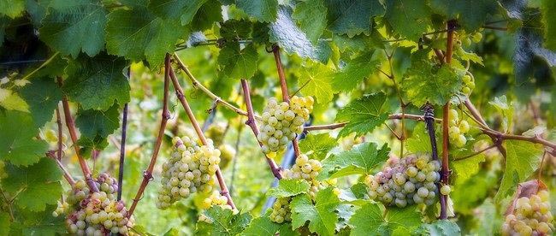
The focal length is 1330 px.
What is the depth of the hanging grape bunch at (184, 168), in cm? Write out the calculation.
Edge pixels: (185, 135), (185, 198)
Physical size ≈ 11.6 cm
Apparent size = 198 − 135 = 63 px
Distance from the camera = focal length × physical size / apparent size = 1330 × 11.6 / 63 = 244.9 cm
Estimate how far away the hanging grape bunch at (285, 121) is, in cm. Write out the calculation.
Edge pixels: (295, 96), (266, 153)
Physical size ≈ 11.3 cm
Apparent size = √((295 − 266)² + (153 − 96)²) = 64 px
Distance from the camera = focal length × physical size / apparent size = 1330 × 11.3 / 64 = 234.8 cm
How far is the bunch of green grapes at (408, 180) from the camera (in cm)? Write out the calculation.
Edge pixels: (367, 180), (439, 180)
Physical size ≈ 12.0 cm
Apparent size = 439 − 367 = 72 px
Distance from the camera = focal length × physical size / apparent size = 1330 × 12.0 / 72 = 221.7 cm
